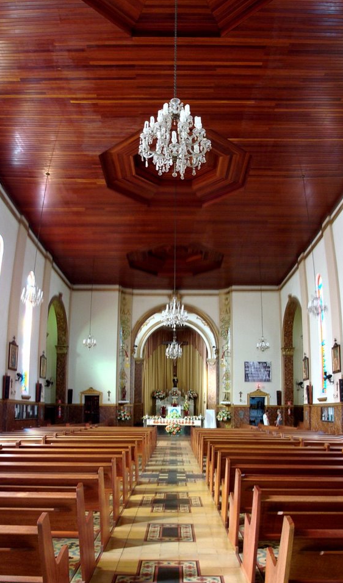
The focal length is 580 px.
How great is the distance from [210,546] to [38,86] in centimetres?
791

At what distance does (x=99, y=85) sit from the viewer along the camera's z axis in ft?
32.4

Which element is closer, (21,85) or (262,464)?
(262,464)

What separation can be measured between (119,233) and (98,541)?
42.2 feet

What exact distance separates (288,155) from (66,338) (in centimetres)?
1387

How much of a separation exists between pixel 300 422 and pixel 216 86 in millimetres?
15818

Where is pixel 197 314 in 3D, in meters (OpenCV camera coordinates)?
(1.14, 1.01, 25.38)

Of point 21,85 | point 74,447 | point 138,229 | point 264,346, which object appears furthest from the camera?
point 264,346

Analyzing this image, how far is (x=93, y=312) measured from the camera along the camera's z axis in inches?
949

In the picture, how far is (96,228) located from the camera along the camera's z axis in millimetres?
17335

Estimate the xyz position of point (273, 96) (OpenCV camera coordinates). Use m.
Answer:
(1.79, -3.43, 10.13)

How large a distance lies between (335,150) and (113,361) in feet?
47.0

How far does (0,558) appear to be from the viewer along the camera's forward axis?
10.7ft

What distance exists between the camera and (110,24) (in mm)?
8282

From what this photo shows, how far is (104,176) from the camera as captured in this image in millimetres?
13438

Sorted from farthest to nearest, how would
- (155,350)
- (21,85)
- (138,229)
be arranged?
(155,350)
(138,229)
(21,85)

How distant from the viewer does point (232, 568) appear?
4645 mm

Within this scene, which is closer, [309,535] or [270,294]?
[309,535]

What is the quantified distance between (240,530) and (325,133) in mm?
8141

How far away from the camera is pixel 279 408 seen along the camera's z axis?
22.8 meters

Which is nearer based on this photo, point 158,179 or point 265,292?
point 158,179

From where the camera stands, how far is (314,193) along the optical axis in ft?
47.1

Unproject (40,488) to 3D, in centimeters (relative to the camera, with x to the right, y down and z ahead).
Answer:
(-105, 158, 462)
